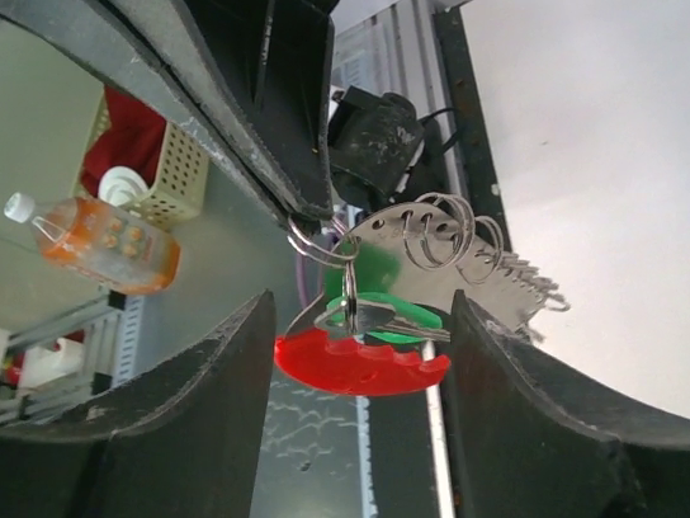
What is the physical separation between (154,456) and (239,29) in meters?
0.14

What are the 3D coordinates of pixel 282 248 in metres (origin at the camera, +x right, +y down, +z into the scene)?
(-0.071, -0.013, 0.631)

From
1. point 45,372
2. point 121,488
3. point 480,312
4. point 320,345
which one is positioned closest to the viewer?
point 121,488

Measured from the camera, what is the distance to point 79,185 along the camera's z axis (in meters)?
0.82

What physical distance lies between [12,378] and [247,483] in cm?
91.0

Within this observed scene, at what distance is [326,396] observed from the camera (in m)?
0.52

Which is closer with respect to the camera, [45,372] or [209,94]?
[209,94]

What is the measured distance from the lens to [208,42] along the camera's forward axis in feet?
0.52

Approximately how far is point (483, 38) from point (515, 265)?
48.1 cm

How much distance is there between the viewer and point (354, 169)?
16.65 inches

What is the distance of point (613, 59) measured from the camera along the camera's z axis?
0.48m

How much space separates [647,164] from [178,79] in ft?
1.32

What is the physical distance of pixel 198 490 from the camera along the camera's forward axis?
0.08 meters

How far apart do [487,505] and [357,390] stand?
0.378ft

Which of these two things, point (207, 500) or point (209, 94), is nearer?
point (207, 500)

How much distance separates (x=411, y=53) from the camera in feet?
2.11

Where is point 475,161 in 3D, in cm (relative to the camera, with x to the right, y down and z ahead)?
(12.8, -9.6, 53.1)

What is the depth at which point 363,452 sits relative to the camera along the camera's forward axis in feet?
1.56

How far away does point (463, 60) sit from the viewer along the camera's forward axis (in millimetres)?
593

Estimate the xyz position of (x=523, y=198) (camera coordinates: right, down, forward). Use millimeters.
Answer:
(161, -55, 486)

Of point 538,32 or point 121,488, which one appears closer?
point 121,488

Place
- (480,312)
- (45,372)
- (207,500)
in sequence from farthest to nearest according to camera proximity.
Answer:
(45,372), (480,312), (207,500)

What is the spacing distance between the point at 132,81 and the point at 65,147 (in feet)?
3.99
